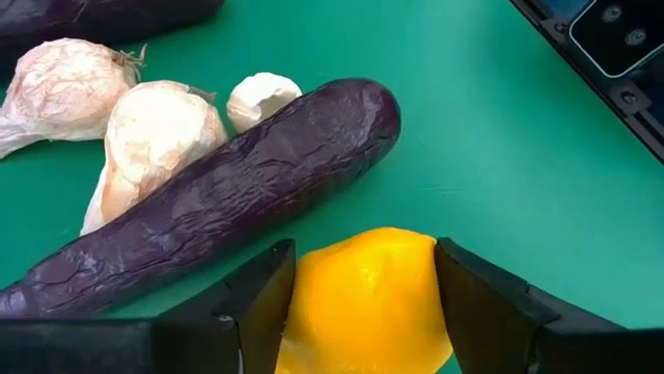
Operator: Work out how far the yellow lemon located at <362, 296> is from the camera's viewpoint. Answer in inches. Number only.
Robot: 3.5
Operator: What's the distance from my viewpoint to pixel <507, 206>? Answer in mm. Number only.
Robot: 158
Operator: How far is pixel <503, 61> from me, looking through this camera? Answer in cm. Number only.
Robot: 19.6
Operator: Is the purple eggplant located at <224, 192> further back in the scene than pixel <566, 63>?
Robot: no
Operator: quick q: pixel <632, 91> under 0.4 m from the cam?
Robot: yes
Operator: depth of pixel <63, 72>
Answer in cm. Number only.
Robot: 13.0
